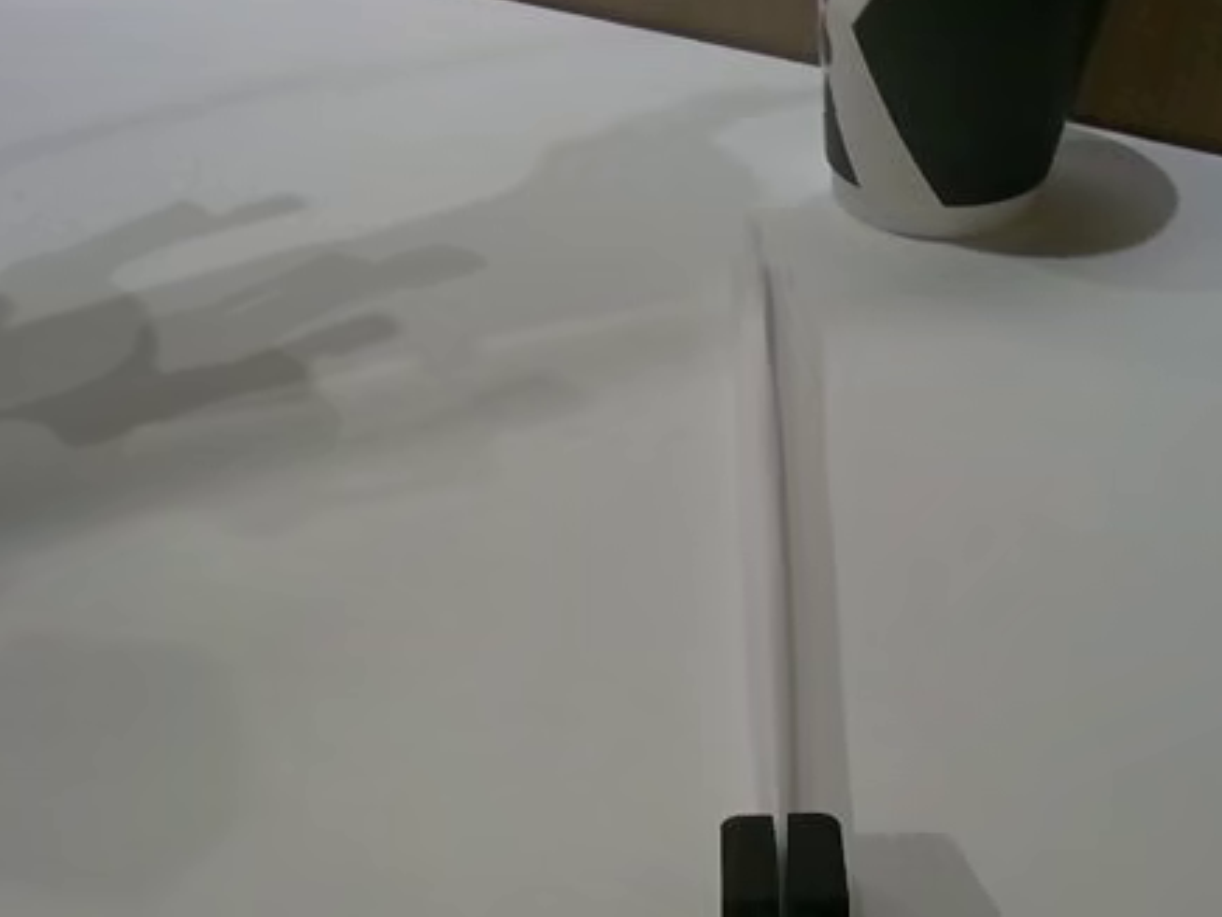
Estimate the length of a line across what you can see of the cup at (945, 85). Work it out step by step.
Actual size ~ 6.7 cm
Edges: (828, 85), (1077, 85)
Size in the image = 1077 - 828 = 249 px
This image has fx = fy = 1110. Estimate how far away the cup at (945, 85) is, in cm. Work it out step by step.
Depth = focal length * actual size / size in the image = 1110 * 6.7 / 249 = 29.9 cm
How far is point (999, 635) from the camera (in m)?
0.219
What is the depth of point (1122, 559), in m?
0.234
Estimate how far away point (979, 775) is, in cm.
19.6
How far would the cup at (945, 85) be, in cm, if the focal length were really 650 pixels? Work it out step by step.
Depth = focal length * actual size / size in the image = 650 * 6.7 / 249 = 17.5 cm
